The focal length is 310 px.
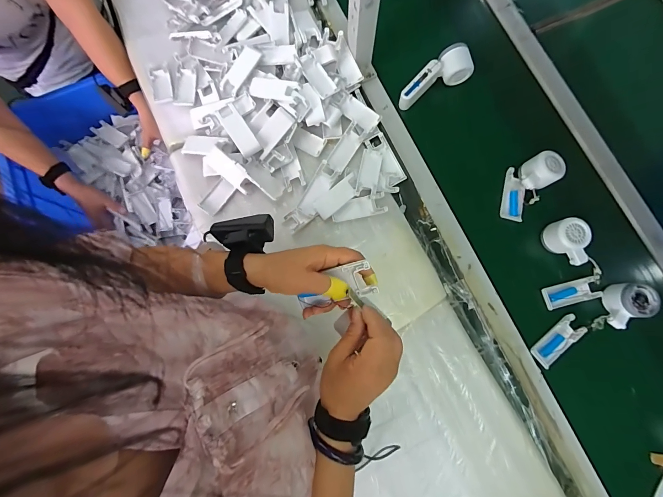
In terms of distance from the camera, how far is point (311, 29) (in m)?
0.631

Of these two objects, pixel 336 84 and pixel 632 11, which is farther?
pixel 632 11

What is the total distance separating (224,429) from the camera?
256 millimetres

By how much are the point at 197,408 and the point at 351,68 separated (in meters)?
0.625

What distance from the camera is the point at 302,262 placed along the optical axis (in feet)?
1.083

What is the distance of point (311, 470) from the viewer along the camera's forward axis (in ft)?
0.999

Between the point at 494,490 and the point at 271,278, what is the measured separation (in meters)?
0.525

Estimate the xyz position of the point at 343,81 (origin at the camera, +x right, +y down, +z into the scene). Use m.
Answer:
(0.025, -0.331, 0.615)

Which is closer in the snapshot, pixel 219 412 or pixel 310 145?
pixel 219 412

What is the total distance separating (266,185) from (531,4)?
876mm

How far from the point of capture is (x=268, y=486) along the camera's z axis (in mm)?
257

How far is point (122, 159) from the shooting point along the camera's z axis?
786 mm

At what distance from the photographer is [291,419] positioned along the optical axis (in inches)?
12.26

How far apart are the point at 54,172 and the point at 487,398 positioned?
1.010m

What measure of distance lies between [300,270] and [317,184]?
299mm

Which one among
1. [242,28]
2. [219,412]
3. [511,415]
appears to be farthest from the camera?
[242,28]

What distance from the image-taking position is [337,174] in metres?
0.585

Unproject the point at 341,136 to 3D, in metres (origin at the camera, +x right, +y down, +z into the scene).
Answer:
(0.020, -0.219, 0.610)

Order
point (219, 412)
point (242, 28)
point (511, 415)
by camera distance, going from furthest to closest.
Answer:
1. point (242, 28)
2. point (511, 415)
3. point (219, 412)

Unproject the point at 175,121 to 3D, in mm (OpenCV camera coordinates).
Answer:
(-312, -254, 623)

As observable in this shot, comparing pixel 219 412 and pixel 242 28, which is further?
pixel 242 28

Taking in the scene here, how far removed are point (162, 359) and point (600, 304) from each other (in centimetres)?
69.7

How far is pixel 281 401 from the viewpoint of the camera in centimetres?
31.5
